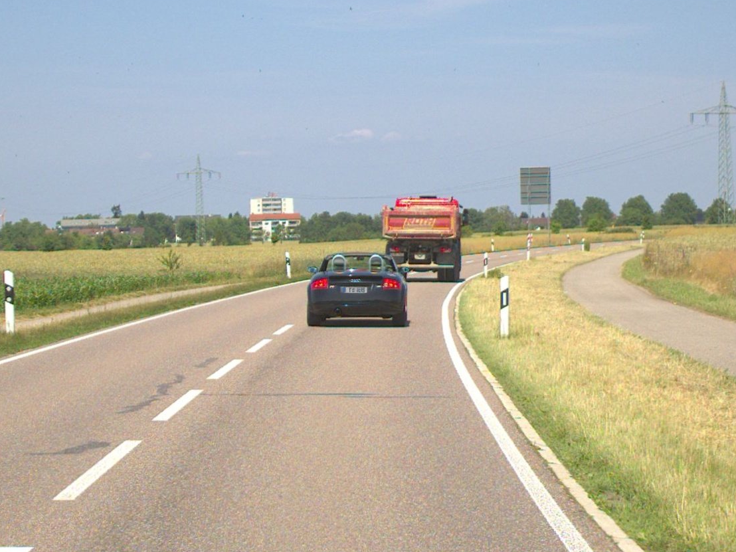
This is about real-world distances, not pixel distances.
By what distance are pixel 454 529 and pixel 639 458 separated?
3.40 meters

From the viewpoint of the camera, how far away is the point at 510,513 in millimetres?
12824

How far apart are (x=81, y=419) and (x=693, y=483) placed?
22.2 ft

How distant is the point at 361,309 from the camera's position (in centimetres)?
3913

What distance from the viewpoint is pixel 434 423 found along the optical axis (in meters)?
18.9

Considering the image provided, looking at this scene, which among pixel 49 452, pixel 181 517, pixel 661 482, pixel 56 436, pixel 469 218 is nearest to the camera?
pixel 181 517

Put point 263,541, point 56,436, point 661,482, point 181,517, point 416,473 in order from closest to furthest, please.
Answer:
point 263,541 → point 181,517 → point 661,482 → point 416,473 → point 56,436

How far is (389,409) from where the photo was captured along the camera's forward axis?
20092 millimetres

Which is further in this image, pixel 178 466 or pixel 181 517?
pixel 178 466

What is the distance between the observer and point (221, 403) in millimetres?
20832

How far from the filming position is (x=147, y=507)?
42.2ft

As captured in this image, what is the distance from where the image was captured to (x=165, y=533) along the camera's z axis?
11.7 m

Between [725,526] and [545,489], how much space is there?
2.55 meters

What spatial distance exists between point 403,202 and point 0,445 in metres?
61.4

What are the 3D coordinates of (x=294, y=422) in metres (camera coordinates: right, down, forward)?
(-0.61, 1.20, 18.84)

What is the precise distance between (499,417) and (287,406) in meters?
2.17

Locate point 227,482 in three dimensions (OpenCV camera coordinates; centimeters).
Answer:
(-88, 128, 1418)

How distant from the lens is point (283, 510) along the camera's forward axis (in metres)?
12.8

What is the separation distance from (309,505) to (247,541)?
152 cm

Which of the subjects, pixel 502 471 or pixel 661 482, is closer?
pixel 661 482

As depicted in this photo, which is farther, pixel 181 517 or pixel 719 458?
pixel 719 458

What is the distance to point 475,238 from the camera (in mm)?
77882

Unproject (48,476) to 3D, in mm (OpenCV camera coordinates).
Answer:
(-2035, 1270, 14486)
